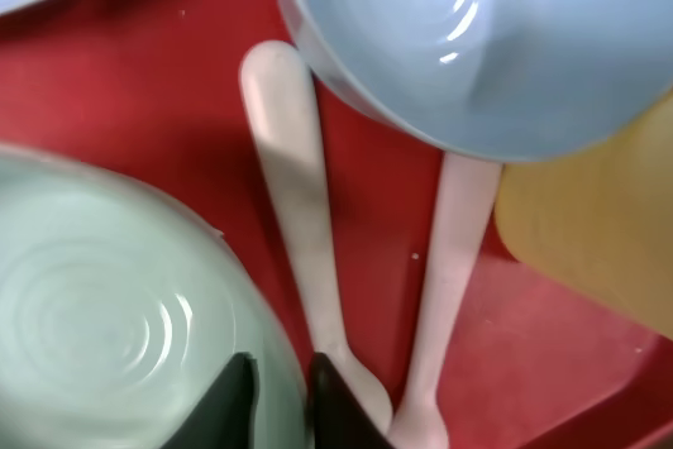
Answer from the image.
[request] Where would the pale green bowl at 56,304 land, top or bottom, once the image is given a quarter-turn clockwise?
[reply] top
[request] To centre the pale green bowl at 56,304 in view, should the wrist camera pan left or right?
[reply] left
